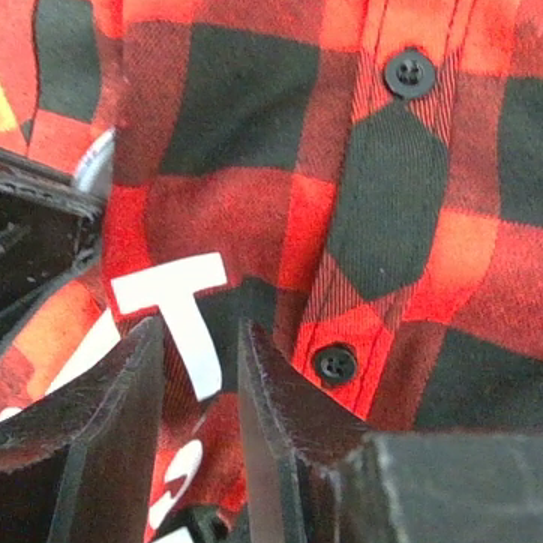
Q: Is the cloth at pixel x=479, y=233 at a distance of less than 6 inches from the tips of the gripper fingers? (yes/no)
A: Yes.
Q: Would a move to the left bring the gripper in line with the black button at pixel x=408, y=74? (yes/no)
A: No.
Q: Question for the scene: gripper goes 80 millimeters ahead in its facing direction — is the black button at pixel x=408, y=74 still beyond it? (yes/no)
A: No.
